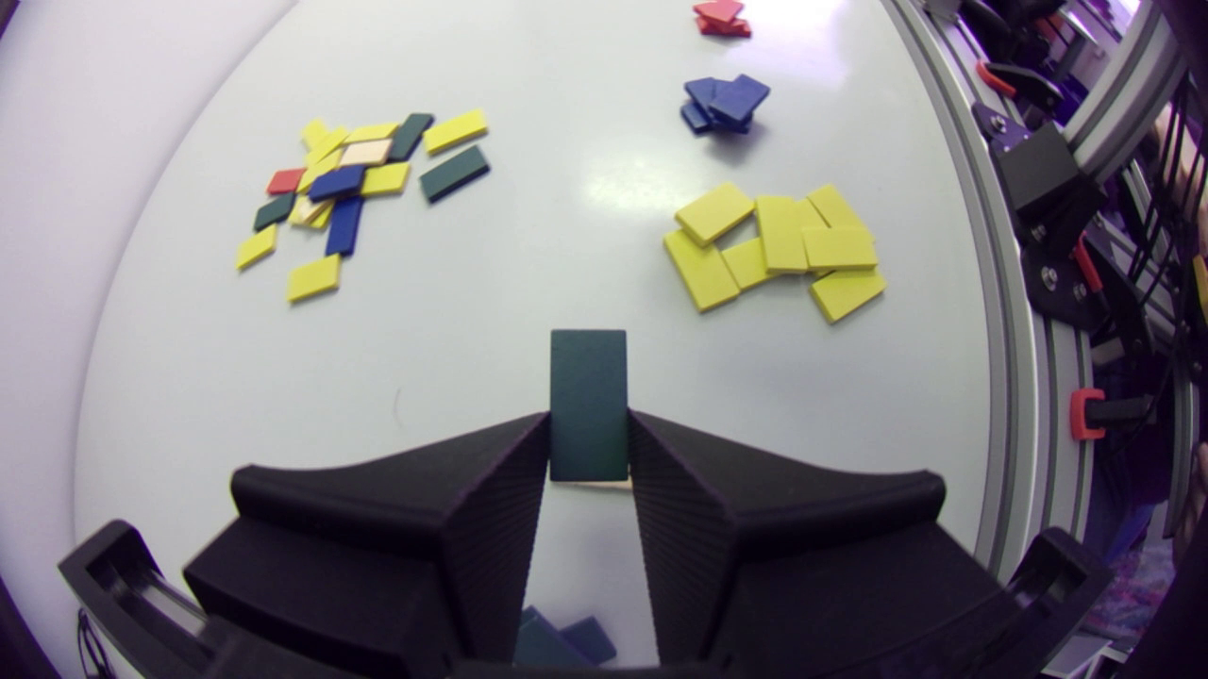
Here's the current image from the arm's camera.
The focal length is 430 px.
Before I go further, how long is the green brick, in mm?
Answer: Around 53 millimetres.
is the green brick over 50 millimetres wide
Yes or no?
Answer: No.
the depth at the green brick, in mm?
Answer: Around 142 millimetres.
